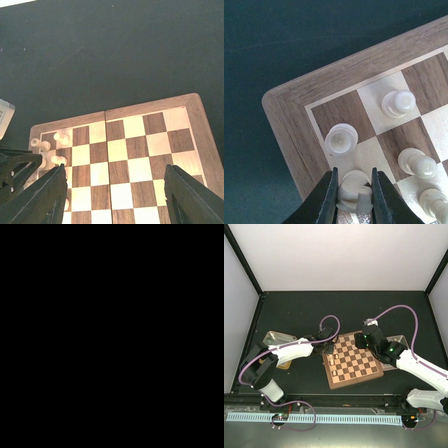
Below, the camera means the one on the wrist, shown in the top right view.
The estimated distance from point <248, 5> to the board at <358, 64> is 102 millimeters.
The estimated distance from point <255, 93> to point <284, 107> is 41 millimeters.
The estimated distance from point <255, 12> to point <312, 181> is 131 millimeters.
